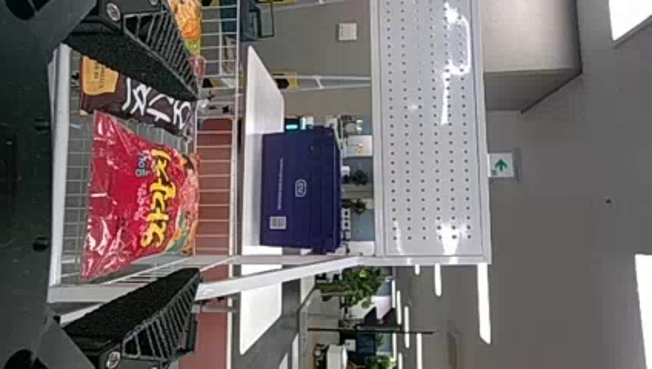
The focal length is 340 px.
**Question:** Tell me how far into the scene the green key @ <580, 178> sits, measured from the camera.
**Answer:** no green key in view

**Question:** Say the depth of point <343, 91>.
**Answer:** roughly 2.42 m

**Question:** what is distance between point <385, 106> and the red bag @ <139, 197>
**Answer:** roughly 0.40 m

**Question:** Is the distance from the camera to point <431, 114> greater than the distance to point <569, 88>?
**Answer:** nope

